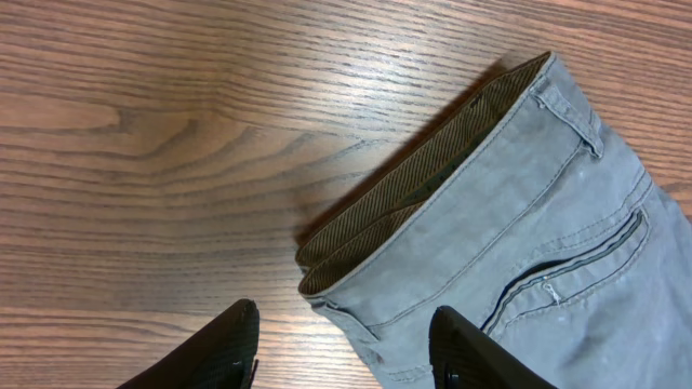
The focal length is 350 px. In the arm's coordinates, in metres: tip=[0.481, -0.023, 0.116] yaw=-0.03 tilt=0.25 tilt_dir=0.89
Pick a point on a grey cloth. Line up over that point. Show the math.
Grey cloth: at (520, 228)
Going straight down, the gripper lands at: (315, 199)
Error right in the picture ≈ 0.123 m
Error up in the picture ≈ -0.015 m
Picture right, in the arm's axes = (cos(yaw), sin(yaw)) = (cos(-0.03), sin(-0.03)) = (1.000, -0.030)
Picture up, in the arm's axes = (-sin(yaw), cos(yaw)) = (0.030, 1.000)
Move = error right * picture right + error up * picture up = 0.123 * (1.000, -0.030) + (-0.015) * (0.030, 1.000) = (0.123, -0.019) m
Goal = tip + move = (0.481, -0.023) + (0.123, -0.019) = (0.604, -0.042) m
Length of the move = sqrt(0.123^2 + (-0.019)^2) = 0.124 m
Lined up before the move (within 0.02 m)? 0.124 >= 0.02, so no
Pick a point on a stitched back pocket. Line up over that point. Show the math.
Stitched back pocket: at (560, 280)
Going straight down, the gripper lands at: (315, 199)
Error right in the picture ≈ 0.167 m
Error up in the picture ≈ -0.059 m
Picture right, in the arm's axes = (cos(yaw), sin(yaw)) = (cos(-0.03), sin(-0.03)) = (1.000, -0.030)
Picture up, in the arm's axes = (-sin(yaw), cos(yaw)) = (0.030, 1.000)
Move = error right * picture right + error up * picture up = 0.167 * (1.000, -0.030) + (-0.059) * (0.030, 1.000) = (0.165, -0.064) m
Goal = tip + move = (0.481, -0.023) + (0.165, -0.064) = (0.646, -0.087) m
Length of the move = sqrt(0.165^2 + (-0.064)^2) = 0.177 m
Lined up before the move (within 0.02 m)? 0.177 >= 0.02, so no
